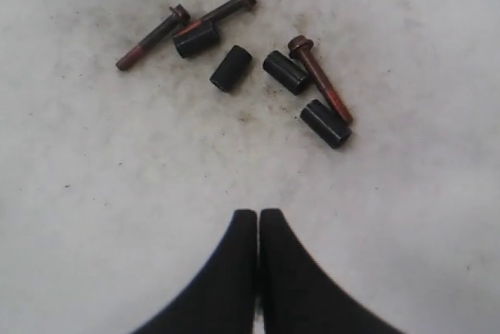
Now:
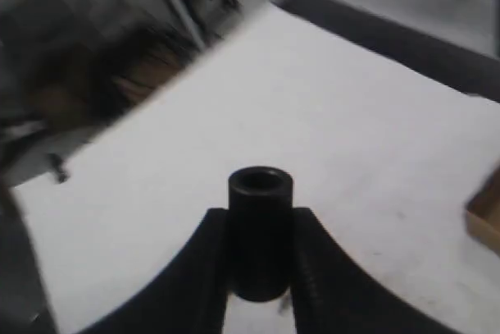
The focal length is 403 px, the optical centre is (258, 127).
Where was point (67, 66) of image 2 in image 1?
out of view
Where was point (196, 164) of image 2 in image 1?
out of view
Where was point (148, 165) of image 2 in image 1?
out of view
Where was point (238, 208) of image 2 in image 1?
moved
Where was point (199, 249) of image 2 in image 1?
on the gripper
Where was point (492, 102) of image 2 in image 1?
out of view
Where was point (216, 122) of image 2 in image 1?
out of view
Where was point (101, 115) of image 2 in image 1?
out of view
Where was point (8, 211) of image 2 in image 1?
out of view
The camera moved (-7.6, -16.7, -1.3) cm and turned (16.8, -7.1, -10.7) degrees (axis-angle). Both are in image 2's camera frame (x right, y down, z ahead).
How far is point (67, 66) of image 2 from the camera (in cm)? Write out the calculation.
Same point in image 1: out of view, so can't triangulate
Depth by eye ≈ 168.0 cm
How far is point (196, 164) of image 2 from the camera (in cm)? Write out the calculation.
Same point in image 1: out of view, so can't triangulate
Depth by eye ≈ 51.4 cm
